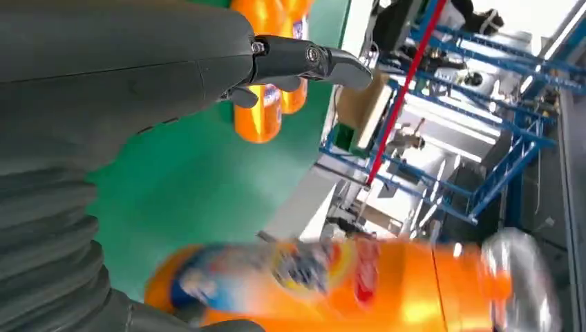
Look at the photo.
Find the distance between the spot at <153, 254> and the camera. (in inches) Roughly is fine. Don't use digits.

nineteen inches

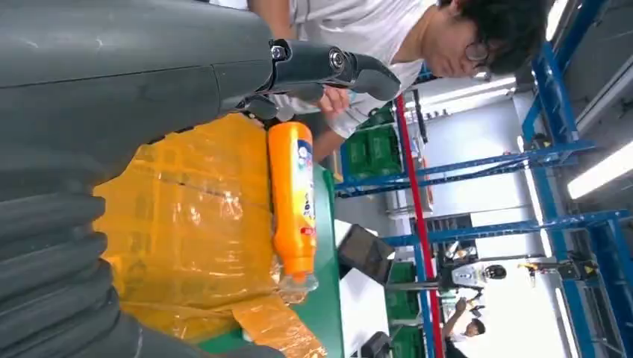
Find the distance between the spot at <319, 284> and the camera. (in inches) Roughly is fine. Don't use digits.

twenty-nine inches

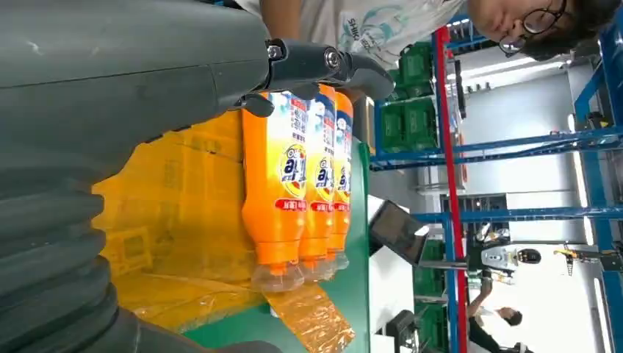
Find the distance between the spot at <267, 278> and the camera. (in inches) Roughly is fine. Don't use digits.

fifteen inches

